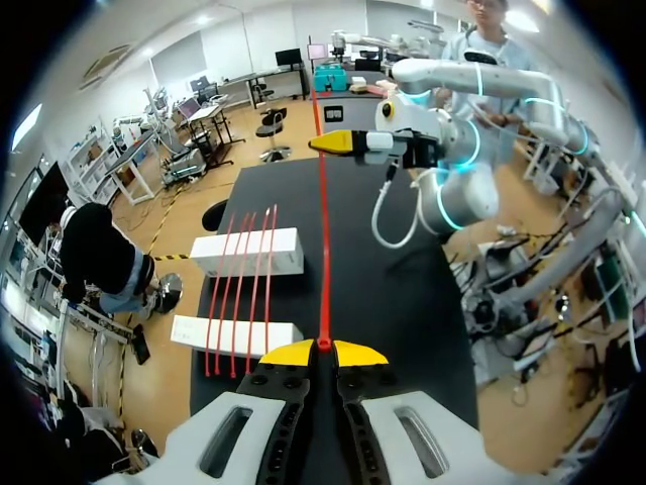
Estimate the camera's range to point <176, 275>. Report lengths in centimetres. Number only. 147.1
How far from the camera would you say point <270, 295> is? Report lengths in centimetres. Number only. 50.9
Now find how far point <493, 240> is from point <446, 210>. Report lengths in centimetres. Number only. 158.9
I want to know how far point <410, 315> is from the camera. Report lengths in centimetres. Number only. 45.7
